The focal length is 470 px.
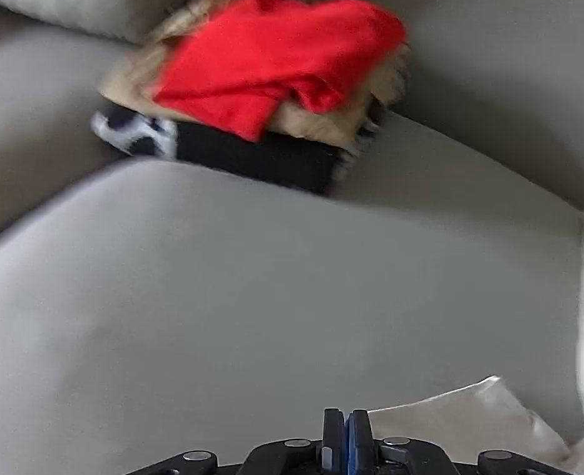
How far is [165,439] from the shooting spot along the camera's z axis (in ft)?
0.652

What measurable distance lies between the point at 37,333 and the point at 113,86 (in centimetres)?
33.7

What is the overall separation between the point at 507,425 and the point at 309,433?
11.0 cm

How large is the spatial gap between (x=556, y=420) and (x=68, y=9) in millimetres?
814

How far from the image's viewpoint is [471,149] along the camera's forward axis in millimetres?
498

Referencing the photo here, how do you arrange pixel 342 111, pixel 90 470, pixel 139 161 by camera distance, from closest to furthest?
pixel 90 470 → pixel 342 111 → pixel 139 161

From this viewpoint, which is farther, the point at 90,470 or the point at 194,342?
the point at 194,342

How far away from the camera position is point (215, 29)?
1.427 feet

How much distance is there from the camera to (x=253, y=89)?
1.249ft

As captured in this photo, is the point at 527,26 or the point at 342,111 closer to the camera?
the point at 342,111

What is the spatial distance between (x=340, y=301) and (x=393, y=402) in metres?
0.078

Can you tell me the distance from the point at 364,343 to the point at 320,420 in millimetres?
61

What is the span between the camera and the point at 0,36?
71.9cm

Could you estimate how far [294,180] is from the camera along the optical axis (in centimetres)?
38.2

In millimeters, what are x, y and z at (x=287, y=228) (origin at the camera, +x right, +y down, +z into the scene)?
(-3, -7, 342)

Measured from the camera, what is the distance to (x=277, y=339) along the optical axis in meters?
0.258

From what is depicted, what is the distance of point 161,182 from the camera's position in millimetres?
379

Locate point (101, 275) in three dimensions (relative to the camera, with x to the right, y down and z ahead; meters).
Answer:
(-0.125, 0.021, 0.283)

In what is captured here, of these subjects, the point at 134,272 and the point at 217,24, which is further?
the point at 217,24

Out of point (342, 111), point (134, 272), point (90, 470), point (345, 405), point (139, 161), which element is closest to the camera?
point (90, 470)

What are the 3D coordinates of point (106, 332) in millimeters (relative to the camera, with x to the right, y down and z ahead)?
(-108, 50, 247)

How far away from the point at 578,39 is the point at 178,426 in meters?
0.570

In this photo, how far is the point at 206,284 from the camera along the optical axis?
288mm
